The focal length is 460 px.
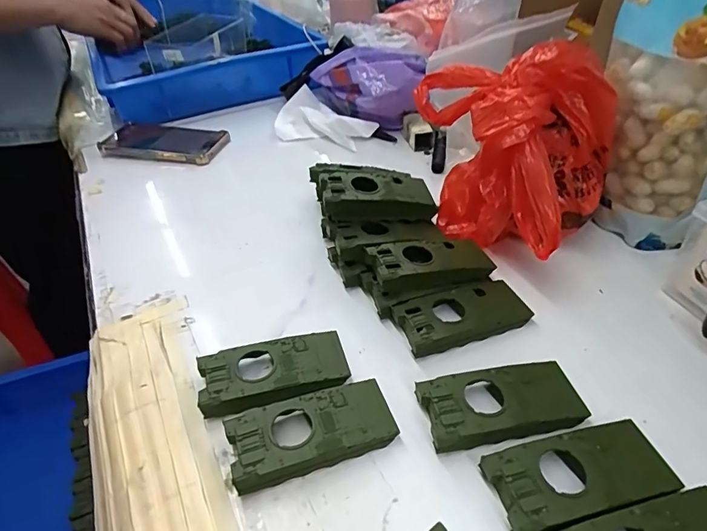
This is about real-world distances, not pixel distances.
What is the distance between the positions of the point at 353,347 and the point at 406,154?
0.34 m

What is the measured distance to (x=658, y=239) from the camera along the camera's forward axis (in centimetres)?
43.1

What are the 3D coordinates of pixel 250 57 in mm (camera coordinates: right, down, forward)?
(-156, -315, 700)

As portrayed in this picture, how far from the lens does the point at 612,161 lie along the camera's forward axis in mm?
429

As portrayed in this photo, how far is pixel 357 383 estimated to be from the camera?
1.070 ft

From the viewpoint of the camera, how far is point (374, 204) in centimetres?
42.3

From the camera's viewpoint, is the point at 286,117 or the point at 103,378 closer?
the point at 103,378

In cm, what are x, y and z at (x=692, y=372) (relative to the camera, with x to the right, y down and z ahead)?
(24.3, 7.7, 33.2)

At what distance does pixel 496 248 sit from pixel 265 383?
10.02 inches

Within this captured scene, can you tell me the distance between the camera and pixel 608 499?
0.25 meters

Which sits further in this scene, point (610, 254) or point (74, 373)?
point (74, 373)

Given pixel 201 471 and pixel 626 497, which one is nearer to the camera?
pixel 626 497

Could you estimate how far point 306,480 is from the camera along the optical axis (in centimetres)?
28.9

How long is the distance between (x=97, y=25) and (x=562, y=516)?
0.82 meters

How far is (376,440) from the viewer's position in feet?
0.96

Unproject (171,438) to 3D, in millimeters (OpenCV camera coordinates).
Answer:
(-121, 115, 308)

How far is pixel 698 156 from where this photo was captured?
15.18 inches

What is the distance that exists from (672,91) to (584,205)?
10.8 centimetres

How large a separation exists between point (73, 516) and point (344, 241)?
0.47 metres

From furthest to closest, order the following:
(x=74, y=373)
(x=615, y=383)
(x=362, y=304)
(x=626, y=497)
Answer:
(x=74, y=373) > (x=362, y=304) > (x=615, y=383) > (x=626, y=497)

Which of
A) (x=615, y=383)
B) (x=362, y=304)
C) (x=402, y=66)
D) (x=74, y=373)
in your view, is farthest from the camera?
(x=74, y=373)

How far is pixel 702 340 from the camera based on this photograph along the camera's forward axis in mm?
353

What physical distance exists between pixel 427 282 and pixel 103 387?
0.26 m
